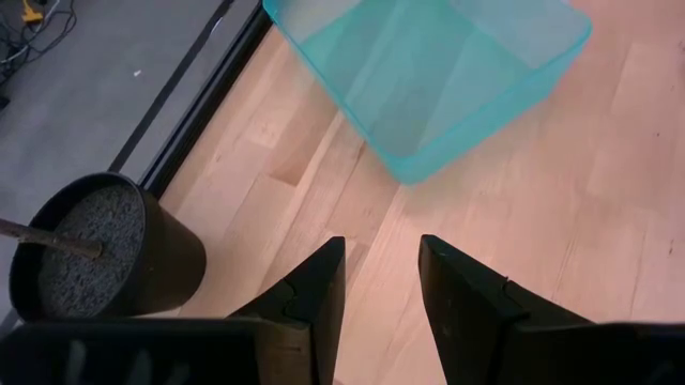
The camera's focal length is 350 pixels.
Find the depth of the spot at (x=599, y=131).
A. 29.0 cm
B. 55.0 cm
A.
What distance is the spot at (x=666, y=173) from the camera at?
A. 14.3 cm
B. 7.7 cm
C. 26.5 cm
C.
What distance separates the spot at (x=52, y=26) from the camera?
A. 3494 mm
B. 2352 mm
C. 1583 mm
B.
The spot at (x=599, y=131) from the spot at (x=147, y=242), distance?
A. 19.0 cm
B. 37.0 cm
B.
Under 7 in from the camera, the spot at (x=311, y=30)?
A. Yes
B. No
B.
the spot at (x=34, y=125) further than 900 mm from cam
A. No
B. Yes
B.
